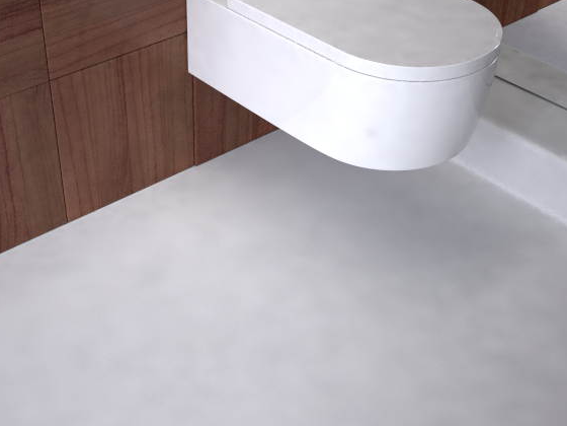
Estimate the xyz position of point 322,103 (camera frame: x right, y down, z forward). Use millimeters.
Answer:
(64, -181, 1500)

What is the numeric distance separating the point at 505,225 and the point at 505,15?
1.50 ft

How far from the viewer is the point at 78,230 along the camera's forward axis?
1.73 m

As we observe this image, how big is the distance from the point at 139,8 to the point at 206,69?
0.59 ft

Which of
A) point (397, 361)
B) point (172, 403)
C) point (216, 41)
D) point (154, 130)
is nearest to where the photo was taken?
point (172, 403)

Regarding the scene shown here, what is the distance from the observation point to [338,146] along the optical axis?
1520mm

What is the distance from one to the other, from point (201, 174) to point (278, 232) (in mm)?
247

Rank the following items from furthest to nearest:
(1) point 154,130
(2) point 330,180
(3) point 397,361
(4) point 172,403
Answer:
(2) point 330,180 > (1) point 154,130 > (3) point 397,361 > (4) point 172,403

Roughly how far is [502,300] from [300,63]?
1.83 ft

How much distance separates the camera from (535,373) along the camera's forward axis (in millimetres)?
1493

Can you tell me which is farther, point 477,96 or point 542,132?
point 542,132

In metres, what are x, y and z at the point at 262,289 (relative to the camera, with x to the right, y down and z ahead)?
(-0.04, 0.14, 1.62)

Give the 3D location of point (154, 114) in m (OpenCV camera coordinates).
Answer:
(-0.26, -0.20, 1.76)

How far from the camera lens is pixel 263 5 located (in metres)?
1.55

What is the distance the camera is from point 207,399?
4.63ft

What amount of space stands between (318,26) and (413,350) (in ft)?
1.84

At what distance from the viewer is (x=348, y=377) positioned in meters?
1.46

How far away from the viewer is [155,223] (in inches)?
69.1

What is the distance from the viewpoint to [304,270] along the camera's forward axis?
1667 millimetres

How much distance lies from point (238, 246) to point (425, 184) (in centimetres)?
45

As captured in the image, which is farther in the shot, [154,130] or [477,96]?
[154,130]

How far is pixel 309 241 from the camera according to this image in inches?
68.2

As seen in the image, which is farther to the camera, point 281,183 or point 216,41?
point 281,183
